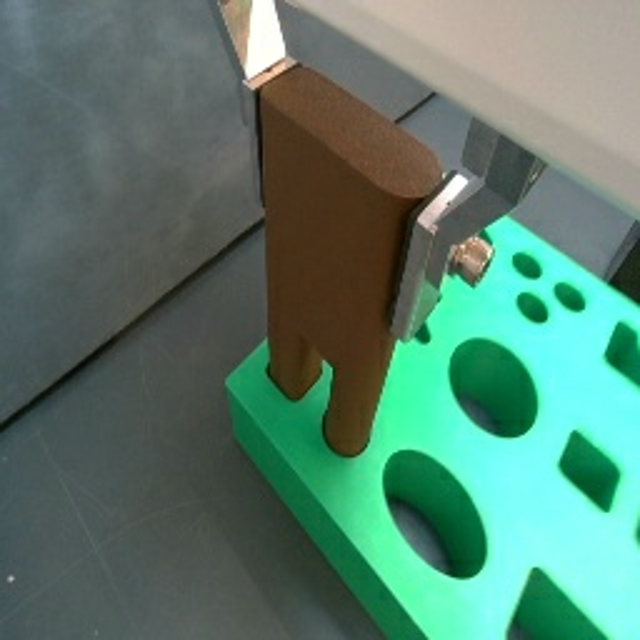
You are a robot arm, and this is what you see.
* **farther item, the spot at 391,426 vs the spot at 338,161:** the spot at 391,426
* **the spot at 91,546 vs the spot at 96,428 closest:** the spot at 91,546
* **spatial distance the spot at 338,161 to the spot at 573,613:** 0.186 metres
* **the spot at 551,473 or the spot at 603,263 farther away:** the spot at 603,263
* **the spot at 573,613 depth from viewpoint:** 0.178 metres
